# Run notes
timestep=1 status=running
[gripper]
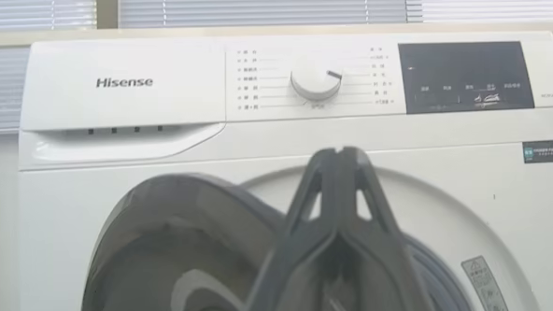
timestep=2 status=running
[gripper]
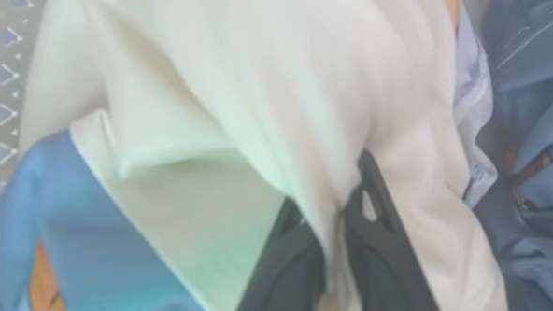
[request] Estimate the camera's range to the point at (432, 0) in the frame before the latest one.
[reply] Depth: 1.25m.
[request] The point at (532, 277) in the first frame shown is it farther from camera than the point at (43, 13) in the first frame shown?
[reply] No
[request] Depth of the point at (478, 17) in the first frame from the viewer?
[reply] It's about 1.23m away.
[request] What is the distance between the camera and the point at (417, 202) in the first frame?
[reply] It's about 0.48m away.
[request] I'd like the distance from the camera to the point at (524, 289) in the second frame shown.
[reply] Estimated at 0.14m.
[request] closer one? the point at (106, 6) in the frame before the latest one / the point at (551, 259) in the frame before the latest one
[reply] Closer: the point at (551, 259) in the frame before the latest one
